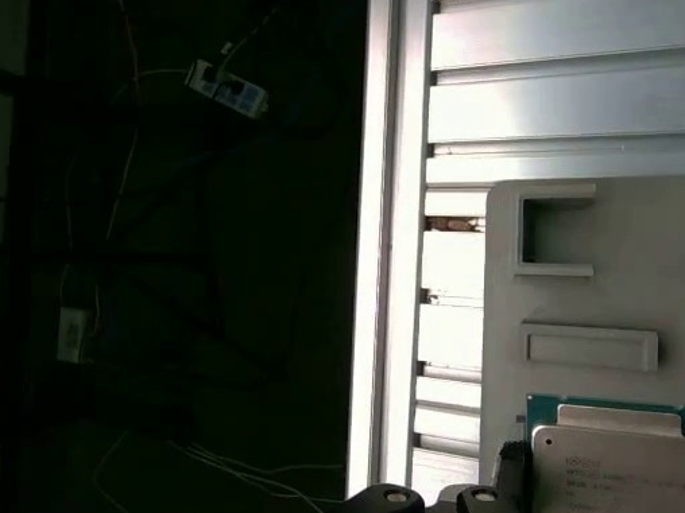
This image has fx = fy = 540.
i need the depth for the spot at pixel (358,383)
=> 0.269 m
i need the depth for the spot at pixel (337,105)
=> 1.142 m
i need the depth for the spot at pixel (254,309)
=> 1.172 m
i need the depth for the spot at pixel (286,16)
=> 1.179 m
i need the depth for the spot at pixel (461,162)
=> 0.260 m
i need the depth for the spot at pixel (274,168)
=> 1.167 m
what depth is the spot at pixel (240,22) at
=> 1.207 m
